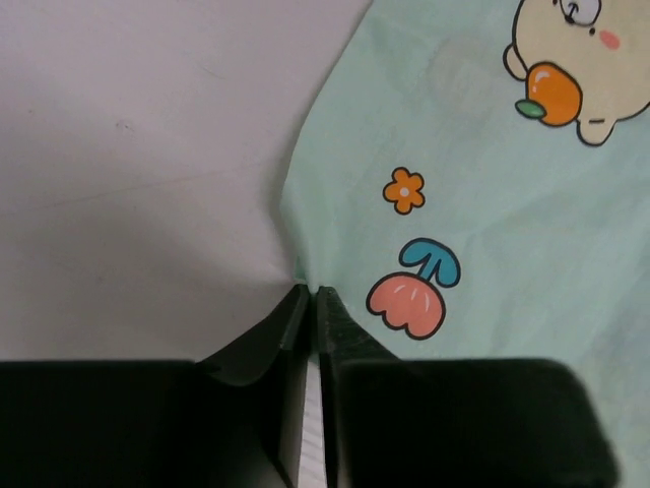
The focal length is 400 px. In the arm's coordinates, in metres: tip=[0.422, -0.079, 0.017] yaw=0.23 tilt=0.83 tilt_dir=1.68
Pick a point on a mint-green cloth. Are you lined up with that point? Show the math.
Mint-green cloth: pixel (468, 198)
Spot straight below the gripper: (311, 291)
Error right in the image: about 0.062 m
Error up in the image: about 0.035 m
Image right, in the arm's axes = (cos(yaw), sin(yaw)) = (cos(0.23), sin(0.23)) = (0.974, 0.228)
Image up, in the arm's axes = (-sin(yaw), cos(yaw)) = (-0.228, 0.974)
Move = error right * image right + error up * image up = 0.062 * (0.974, 0.228) + 0.035 * (-0.228, 0.974) = (0.052, 0.048) m
Target = tip + move = (0.422, -0.079) + (0.052, 0.048) = (0.474, -0.031) m
Distance to move = sqrt(0.052^2 + 0.048^2) = 0.071 m
Lined up (within 0.02 m)? 0.071 >= 0.02, so no
